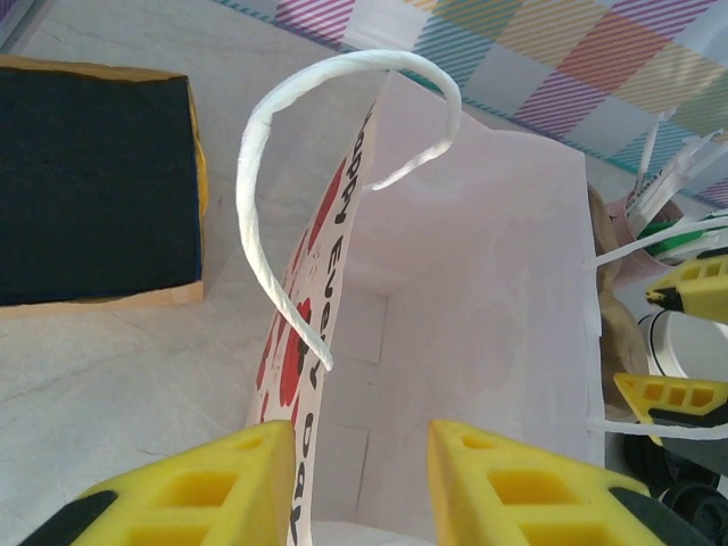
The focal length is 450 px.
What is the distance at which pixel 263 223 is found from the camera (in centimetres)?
44.9

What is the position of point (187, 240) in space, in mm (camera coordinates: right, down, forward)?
(-140, -28, 367)

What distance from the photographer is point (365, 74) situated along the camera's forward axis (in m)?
0.56

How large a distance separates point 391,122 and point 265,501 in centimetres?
19.1

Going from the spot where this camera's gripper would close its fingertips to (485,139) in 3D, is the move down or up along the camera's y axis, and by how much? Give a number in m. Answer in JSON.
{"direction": "up", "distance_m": 0.104}

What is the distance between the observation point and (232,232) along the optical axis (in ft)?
1.43

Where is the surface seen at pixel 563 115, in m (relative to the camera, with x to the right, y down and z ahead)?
(0.291, -0.225, 0.626)

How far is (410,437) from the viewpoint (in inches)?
12.98

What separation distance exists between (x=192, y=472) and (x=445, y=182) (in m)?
0.23

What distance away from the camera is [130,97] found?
40.0cm

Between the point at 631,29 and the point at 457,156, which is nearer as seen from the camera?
the point at 457,156

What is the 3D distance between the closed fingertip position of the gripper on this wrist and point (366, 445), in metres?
0.34

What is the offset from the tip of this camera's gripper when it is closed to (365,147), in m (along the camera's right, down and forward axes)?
(0.003, -0.088, 0.093)

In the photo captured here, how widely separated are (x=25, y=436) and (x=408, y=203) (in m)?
0.33

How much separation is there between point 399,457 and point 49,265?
0.30 metres

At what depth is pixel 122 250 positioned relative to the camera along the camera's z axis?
35.1 cm

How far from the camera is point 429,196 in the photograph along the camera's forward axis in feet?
0.93

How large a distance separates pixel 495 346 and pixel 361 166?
13.6 centimetres

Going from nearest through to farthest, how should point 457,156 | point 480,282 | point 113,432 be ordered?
point 457,156, point 480,282, point 113,432

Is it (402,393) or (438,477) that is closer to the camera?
(438,477)

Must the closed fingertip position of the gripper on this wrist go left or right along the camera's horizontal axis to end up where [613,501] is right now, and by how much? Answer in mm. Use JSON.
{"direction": "right", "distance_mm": 34}

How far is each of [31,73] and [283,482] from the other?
0.45 m

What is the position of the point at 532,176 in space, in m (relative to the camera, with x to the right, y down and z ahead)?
(0.097, -0.054, 0.247)

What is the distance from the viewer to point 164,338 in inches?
15.05

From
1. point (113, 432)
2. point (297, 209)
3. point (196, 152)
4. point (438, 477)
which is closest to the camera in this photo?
point (438, 477)

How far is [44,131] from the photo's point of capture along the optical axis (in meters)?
0.37

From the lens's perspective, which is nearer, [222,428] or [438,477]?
[438,477]
